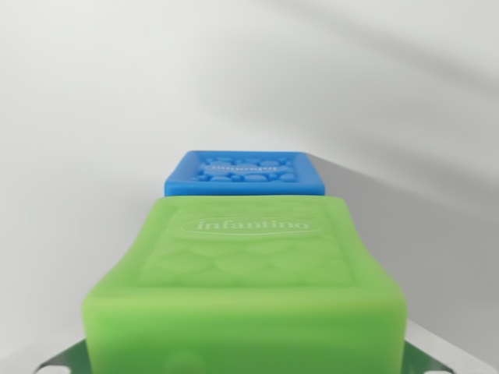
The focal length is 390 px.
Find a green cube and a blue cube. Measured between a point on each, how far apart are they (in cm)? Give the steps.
Green cube: at (270, 315), depth: about 7.3 cm
Blue cube: at (205, 171), depth: about 14.5 cm
Gap across the image: about 3.6 cm
Depth gap = 14.5 - 7.3 = 7.2 cm
Straight-line distance = sqrt(gap across the image^2 + depth gap^2) = sqrt(3.6^2 + 7.2^2) = 8.0 cm
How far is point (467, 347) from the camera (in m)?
0.202
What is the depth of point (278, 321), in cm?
7.3
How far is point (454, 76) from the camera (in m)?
0.166
